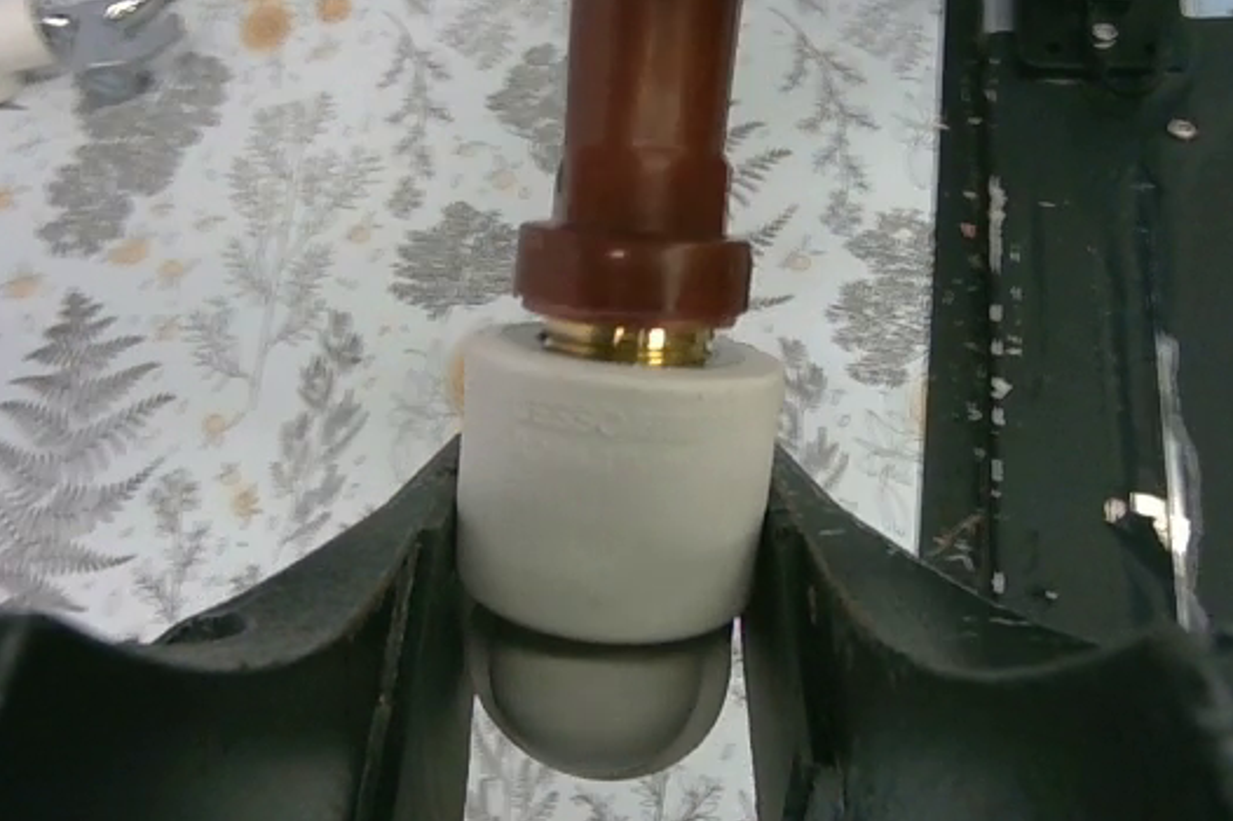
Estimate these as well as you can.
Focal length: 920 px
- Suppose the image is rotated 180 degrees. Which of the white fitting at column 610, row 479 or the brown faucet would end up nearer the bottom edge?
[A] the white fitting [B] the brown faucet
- [B] the brown faucet
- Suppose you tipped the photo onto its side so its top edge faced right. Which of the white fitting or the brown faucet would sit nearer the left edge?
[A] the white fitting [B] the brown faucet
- [A] the white fitting
